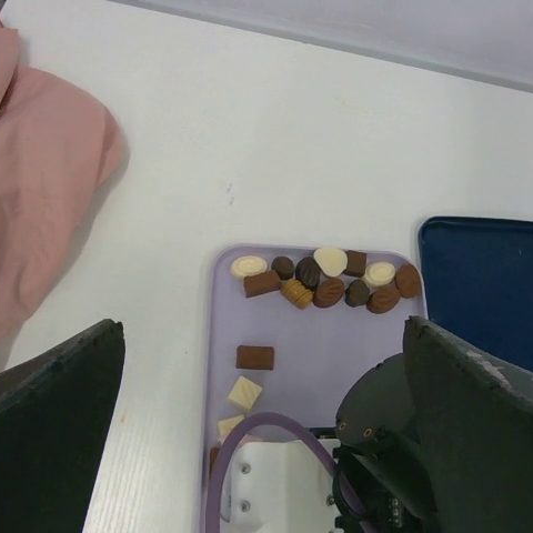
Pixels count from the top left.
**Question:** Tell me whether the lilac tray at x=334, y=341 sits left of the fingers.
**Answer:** No.

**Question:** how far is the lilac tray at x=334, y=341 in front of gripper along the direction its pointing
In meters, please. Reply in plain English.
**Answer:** Ignoring sideways offset, the lilac tray at x=334, y=341 is ahead of the fingertips along the gripper's axis by 0.165 meters.

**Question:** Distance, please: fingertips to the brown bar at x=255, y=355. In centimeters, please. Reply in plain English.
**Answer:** The brown bar at x=255, y=355 lies roughly 30.7 centimeters from the fingertips.

